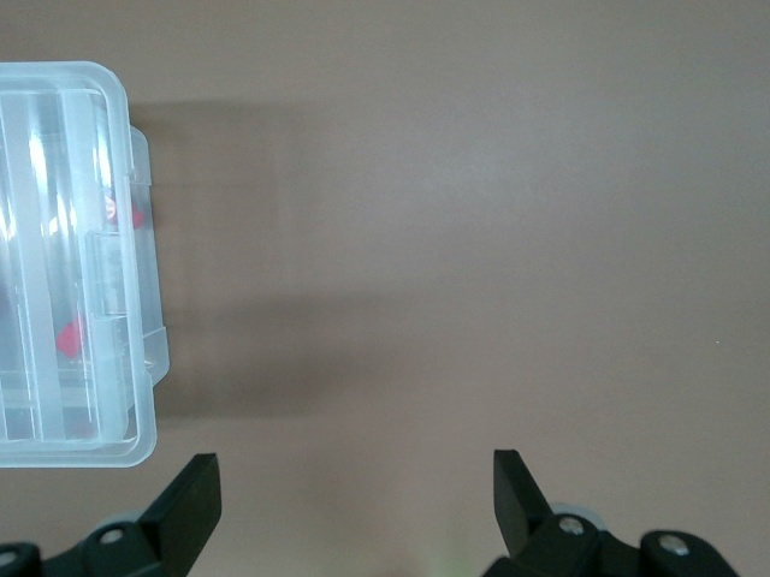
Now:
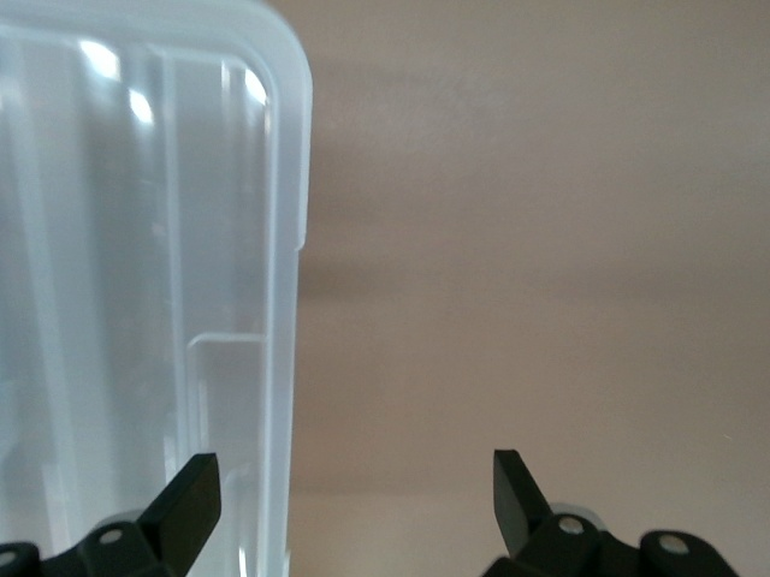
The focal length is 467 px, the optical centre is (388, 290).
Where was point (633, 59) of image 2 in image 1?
[548, 57]
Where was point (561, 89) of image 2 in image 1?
[501, 84]
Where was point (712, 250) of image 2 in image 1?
[649, 180]
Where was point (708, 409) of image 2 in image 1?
[689, 315]
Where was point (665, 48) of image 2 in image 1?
[569, 46]
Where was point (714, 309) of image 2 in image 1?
[666, 227]
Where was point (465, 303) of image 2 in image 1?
[462, 242]
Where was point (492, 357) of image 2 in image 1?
[491, 283]
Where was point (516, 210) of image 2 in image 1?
[487, 170]
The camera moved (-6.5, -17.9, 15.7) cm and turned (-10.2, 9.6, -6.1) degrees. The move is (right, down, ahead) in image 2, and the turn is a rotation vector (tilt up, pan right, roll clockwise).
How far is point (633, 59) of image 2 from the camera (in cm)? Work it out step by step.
Same point in image 1: (548, 57)
Lens distortion: small
Without the rotation = (548, 57) rotated by (10.2, -9.6, 6.1) degrees = (506, -27)
Shift in x = 506 - 633 = -127 px
Pixels from centre = 506 - 388 = 118 px
Depth = (focal length · move right - pixels from centre · move ahead) / shift = (467 · (-6.5) - 118 · 15.7) / (-127) = (-3035.5 - 1852.6) / (-127) = -4888.1 / (-127) = 38.5 cm
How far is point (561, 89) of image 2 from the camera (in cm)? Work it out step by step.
Same point in image 1: (501, 84)
Lens distortion: small
Without the rotation = (501, 84) rotated by (10.2, -9.6, 6.1) degrees = (455, -6)
Shift in x = 455 - 561 = -106 px
Pixels from centre = 455 - 388 = 67 px
Depth = (focal length · move right - pixels from centre · move ahead) / shift = (467 · (-6.5) - 67 · 15.7) / (-106) = (-3035.5 - 1051.9) / (-106) = -4087.4 / (-106) = 38.6 cm
